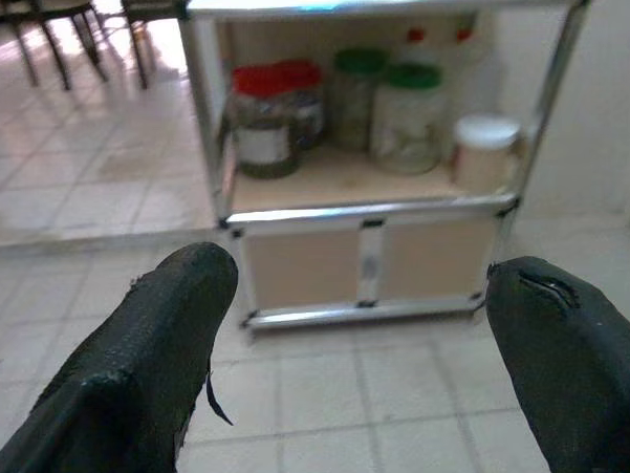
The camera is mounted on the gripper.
- depth to the green-lidded jar located at (412, 114): 32.6 inches
- can see the red-lidded jar: yes
- pixel of the white-lidded tub: (485, 149)
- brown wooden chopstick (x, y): can't see any brown wooden chopstick
- pixel (268, 100) depth (from camera): 32.4 inches
- pixel (327, 227) distance to camera: 32.5 inches
